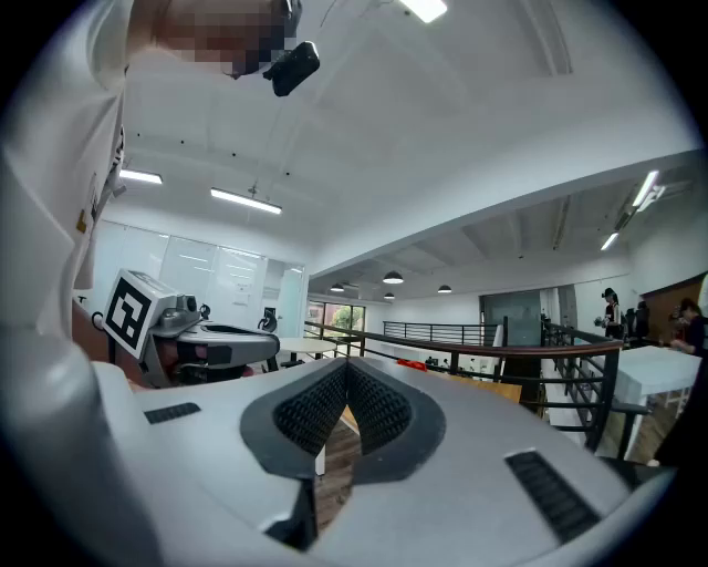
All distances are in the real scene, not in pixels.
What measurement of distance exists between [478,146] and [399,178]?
1132mm

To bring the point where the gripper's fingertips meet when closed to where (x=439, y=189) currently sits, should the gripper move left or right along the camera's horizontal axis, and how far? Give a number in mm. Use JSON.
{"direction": "right", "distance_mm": 1016}

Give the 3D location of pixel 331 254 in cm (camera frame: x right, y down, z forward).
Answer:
(-37.8, -53.4, 354.3)

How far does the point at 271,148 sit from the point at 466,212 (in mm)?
3085

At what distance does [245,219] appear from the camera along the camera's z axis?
3467 millimetres

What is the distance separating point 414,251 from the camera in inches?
226.55

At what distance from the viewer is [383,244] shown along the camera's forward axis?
222.3 cm

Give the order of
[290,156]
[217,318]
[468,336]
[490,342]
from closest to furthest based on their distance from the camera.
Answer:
1. [290,156]
2. [217,318]
3. [490,342]
4. [468,336]

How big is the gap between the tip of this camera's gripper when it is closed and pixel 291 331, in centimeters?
445.3

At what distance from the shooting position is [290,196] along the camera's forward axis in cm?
340.2

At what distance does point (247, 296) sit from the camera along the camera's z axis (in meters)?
3.348

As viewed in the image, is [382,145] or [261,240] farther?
[261,240]

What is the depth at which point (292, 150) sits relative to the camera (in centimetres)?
239.3

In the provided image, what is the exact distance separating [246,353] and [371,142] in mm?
3107

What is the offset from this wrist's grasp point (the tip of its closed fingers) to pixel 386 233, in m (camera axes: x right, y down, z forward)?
(0.520, -0.681, 2.104)

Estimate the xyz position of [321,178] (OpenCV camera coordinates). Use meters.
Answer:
(-0.551, -2.004, 3.040)

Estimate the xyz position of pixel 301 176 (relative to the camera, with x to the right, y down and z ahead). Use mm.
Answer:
(-944, -2038, 2971)

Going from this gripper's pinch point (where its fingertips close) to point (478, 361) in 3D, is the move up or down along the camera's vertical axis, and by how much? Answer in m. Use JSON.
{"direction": "down", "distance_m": 3.091}

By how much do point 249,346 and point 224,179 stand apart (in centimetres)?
430.1

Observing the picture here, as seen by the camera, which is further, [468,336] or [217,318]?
[468,336]

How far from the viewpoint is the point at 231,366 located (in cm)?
13.8

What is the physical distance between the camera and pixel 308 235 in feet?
14.122

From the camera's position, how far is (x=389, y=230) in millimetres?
2166

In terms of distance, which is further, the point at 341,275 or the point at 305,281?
the point at 341,275

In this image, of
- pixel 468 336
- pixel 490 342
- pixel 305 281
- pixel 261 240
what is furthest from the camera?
pixel 468 336

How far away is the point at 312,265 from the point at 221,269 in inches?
84.50

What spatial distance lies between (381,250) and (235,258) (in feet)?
10.284
